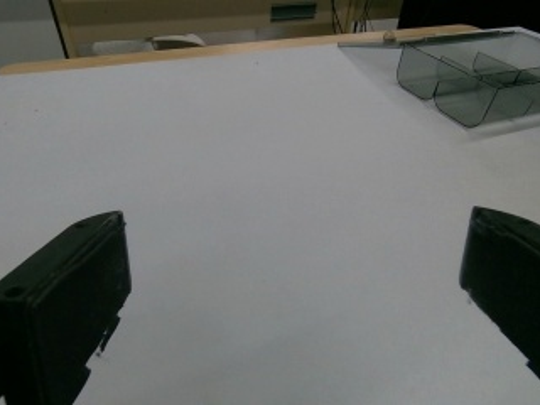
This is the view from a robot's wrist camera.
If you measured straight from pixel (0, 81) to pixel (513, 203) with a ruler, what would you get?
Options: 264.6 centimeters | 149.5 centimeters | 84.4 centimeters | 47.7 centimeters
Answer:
47.7 centimeters
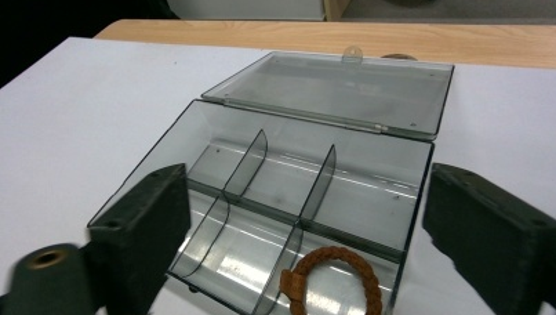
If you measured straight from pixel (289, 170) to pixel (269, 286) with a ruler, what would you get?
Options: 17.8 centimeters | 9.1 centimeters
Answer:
9.1 centimeters
